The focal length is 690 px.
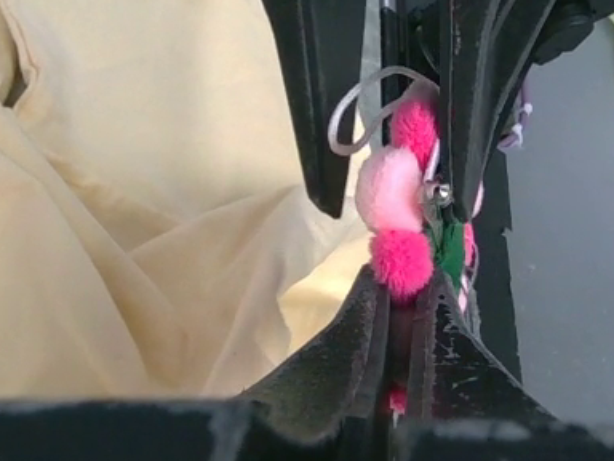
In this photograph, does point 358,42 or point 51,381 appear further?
point 51,381

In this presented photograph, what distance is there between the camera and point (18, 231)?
245 mm

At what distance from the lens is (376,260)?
0.128m

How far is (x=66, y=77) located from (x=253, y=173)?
0.304 ft

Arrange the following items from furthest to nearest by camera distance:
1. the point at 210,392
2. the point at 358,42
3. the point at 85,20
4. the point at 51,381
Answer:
the point at 85,20 > the point at 51,381 > the point at 210,392 > the point at 358,42

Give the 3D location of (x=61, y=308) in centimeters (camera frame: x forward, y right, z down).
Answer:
(23.3, -7.4, 2.4)

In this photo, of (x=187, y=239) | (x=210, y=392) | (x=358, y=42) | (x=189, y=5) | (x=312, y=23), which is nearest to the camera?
(x=312, y=23)

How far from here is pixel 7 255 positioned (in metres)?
0.247

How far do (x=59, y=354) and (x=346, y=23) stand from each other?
0.482ft

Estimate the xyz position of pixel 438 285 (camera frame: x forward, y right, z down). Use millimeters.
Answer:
(125, 24, 10)

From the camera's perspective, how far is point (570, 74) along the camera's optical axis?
0.653 m

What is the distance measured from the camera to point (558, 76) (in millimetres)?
634

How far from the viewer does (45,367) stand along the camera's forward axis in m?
0.248

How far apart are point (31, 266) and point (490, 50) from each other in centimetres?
17.1

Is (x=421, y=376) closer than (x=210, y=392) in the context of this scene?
Yes

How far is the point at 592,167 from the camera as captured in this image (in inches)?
24.30

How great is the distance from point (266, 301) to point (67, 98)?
0.140 meters

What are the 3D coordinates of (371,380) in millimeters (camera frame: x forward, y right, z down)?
(86, 8, 18)

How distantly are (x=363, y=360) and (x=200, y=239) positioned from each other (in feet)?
0.675

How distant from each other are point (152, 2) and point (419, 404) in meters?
0.305

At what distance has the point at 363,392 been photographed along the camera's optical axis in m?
0.082

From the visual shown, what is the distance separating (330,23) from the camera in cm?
14.4

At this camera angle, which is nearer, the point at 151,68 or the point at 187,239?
the point at 187,239
